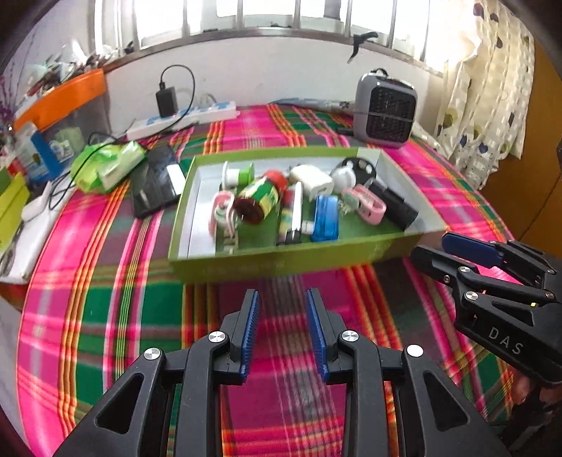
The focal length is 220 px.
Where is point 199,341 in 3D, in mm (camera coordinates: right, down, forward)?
(-31, 40, 73)

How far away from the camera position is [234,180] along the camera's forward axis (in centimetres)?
21.7

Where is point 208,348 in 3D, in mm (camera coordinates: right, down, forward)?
(-27, 40, 70)

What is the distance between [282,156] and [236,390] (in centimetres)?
23.6

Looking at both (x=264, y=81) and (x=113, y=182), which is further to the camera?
(x=264, y=81)

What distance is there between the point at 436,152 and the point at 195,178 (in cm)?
50.2

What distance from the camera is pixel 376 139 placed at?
321mm

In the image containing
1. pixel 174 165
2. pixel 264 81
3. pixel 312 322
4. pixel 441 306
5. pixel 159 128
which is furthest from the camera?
pixel 264 81

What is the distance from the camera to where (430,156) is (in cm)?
34.9

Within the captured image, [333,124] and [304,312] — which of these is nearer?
[304,312]

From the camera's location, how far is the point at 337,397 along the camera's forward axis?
11.0cm

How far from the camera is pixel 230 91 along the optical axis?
45.3 cm

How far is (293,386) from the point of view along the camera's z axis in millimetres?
115

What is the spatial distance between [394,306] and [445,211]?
0.181 metres

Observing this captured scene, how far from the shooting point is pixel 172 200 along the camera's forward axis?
0.714 feet

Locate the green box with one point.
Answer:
(281, 262)

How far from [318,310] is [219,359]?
1.92 inches

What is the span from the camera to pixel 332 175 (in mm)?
235
